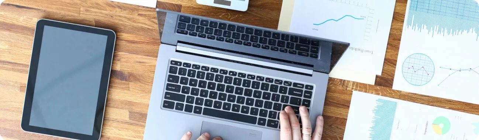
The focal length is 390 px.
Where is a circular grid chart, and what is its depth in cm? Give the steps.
Location: (418, 69)
Edge pixels: (413, 84), (422, 54)
Size in pixels = √((422 − 413)² + (84 − 54)²) = 31 px
Physical size ≈ 6.8 cm
Distance = focal length × physical size ÷ size in pixels = 390 × 6.8 ÷ 31 = 85.5 cm
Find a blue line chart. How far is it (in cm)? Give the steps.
Location: (338, 19)
Edge pixels: (313, 24), (363, 18)
Size in pixels = √((363 − 313)² + (24 − 18)²) = 50 px
Physical size ≈ 10.7 cm
Distance = focal length × physical size ÷ size in pixels = 390 × 10.7 ÷ 50 = 83.5 cm
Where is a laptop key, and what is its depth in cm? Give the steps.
Location: (230, 115)
Edge pixels: (203, 111), (256, 120)
Size in pixels = √((256 − 203)² + (120 − 111)²) = 54 px
Physical size ≈ 10.7 cm
Distance = focal length × physical size ÷ size in pixels = 390 × 10.7 ÷ 54 = 77.3 cm
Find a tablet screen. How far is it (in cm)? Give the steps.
Location: (67, 80)
Edge pixels: (61, 130), (75, 30)
Size in pixels = √((75 − 61)² + (130 − 30)²) = 101 px
Physical size ≈ 20.0 cm
Distance = focal length × physical size ÷ size in pixels = 390 × 20.0 ÷ 101 = 77.2 cm
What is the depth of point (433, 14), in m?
0.829
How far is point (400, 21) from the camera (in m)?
0.823
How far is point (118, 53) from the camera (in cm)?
80.0
